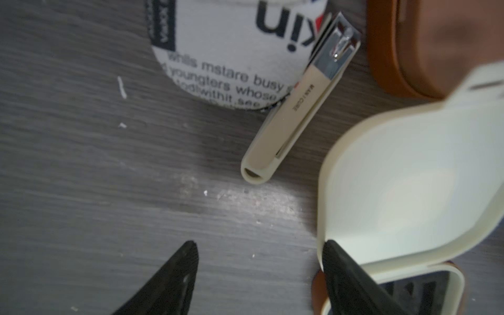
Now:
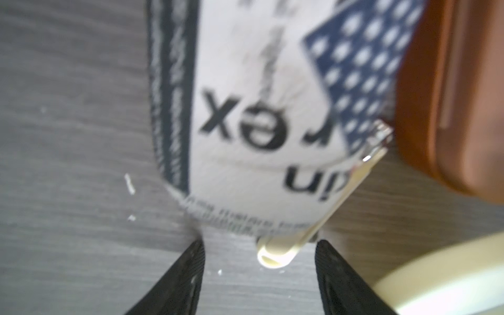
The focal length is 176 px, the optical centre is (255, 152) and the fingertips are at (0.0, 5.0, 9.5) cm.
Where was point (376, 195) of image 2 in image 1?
[350, 117]
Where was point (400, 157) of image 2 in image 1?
[374, 79]
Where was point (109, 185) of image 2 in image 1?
[102, 87]
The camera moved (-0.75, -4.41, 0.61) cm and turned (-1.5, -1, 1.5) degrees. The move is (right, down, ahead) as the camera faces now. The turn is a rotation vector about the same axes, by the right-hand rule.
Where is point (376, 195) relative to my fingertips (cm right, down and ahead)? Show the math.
Match in image 1: (350, 117)
Lens distortion: small
Without the rotation = (350, 117) rotated by (1.5, 1, -1.5) degrees = (354, 109)
Shift in y = 109 − 195 = -86 px
Pixels from centre = 109 − 152 = -43 px
Depth = (focal length × move down − pixels from centre × move ahead) / shift = (176 × (-4.41) − (-43) × 0.61) / (-86) = (-776.16 − (-26.23)) / (-86) = -749.93 / (-86) = 8.7 cm
Right of the camera = (x − centre x) × depth / focal length = (376 − 255) × 8.7 / 176 = 6.0 cm
Down from the camera = (y − centre y) × depth / focal length = (195 − 152) × 8.7 / 176 = 2.1 cm
Offset = (right, down, depth) − fingertips = (6.0, 2.1, 8.7) − (0.0, 5.0, 9.5) = (6.0, -2.9, -0.8) cm
Between the fingers? no
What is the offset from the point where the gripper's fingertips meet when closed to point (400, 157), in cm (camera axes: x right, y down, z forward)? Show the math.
Match in image 1: (374, 79)
Lens distortion: small
Without the rotation = (374, 79) rotated by (1.5, 1, -1.5) degrees = (378, 69)
Shift in y = 69 − 157 = -88 px
Pixels from centre = 69 − 152 = -83 px
Depth = (focal length × move down − pixels from centre × move ahead) / shift = (176 × (-4.41) − (-83) × 0.61) / (-88) = (-776.16 − (-50.63)) / (-88) = -725.53 / (-88) = 8.2 cm
Right of the camera = (x − centre x) × depth / focal length = (400 − 255) × 8.2 / 176 = 6.8 cm
Down from the camera = (y − centre y) × depth / focal length = (157 − 152) × 8.2 / 176 = 0.2 cm
Offset = (right, down, depth) − fingertips = (6.8, 0.2, 8.2) − (0.0, 5.0, 9.5) = (6.8, -4.8, -1.3) cm
Between the fingers? no
